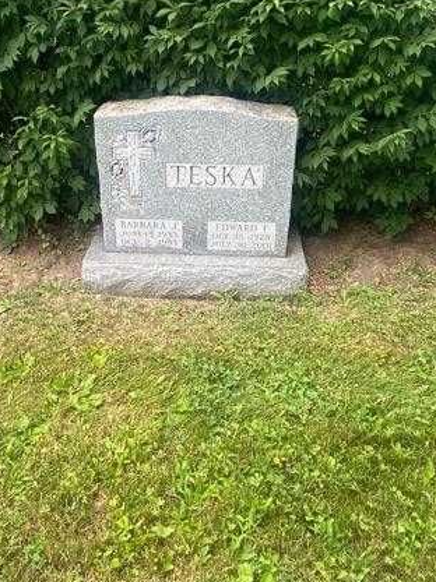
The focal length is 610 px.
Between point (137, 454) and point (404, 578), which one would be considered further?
point (137, 454)

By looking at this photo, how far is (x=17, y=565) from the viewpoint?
2.19 m

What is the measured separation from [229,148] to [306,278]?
927 millimetres

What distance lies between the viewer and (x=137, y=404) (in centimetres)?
284

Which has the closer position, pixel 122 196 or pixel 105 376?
pixel 105 376

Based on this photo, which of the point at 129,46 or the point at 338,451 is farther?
the point at 129,46

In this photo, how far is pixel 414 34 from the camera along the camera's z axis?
11.4ft

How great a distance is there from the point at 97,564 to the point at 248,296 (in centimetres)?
185

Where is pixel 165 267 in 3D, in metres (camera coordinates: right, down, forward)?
(-0.32, -0.16, 3.66)

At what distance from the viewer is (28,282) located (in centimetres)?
380

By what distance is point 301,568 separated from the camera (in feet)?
7.20

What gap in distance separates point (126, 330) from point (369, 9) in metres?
2.26

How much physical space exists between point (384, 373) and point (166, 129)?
1.77m

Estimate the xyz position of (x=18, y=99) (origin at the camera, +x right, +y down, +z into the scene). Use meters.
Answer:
(-1.29, -1.24, 3.78)

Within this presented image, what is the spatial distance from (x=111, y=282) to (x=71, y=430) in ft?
3.93

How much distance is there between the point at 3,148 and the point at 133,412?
82.9 inches

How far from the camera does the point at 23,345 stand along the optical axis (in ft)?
10.6

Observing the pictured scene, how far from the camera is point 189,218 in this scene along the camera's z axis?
3.70m

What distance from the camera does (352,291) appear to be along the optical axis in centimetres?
373

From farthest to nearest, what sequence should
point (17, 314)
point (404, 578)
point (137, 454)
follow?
point (17, 314) → point (137, 454) → point (404, 578)

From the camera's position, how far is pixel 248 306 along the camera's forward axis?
359 centimetres

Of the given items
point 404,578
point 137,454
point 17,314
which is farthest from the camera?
point 17,314

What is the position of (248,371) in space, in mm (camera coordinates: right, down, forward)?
(139, 380, 3035)
